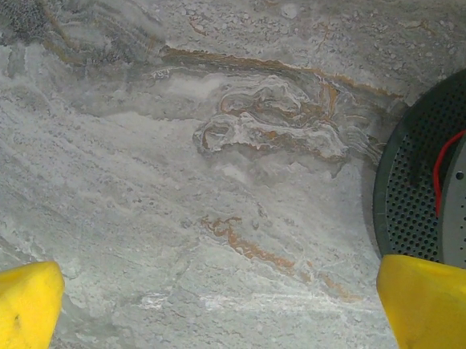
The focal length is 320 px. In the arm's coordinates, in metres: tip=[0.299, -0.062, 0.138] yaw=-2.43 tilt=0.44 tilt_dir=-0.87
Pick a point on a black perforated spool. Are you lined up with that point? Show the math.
Black perforated spool: at (406, 224)
Spot straight below the gripper: (216, 207)
Offset right in the picture ~ 0.131 m
Offset up in the picture ~ -0.013 m
Picture right, in the arm's axes = (cos(yaw), sin(yaw)) = (cos(-2.43), sin(-2.43)) = (-0.757, -0.653)
Picture up, in the arm's axes = (-sin(yaw), cos(yaw)) = (0.653, -0.757)
Move = offset right * picture right + offset up * picture up = 0.131 * (-0.757, -0.653) + (-0.013) * (0.653, -0.757) = (-0.108, -0.076) m
Goal = tip + move = (0.299, -0.062) + (-0.108, -0.076) = (0.191, -0.138) m
Distance to move = sqrt((-0.108)**2 + (-0.076)**2) = 0.132 m
Lined up (within 0.02 m)? 0.132 >= 0.02, so no
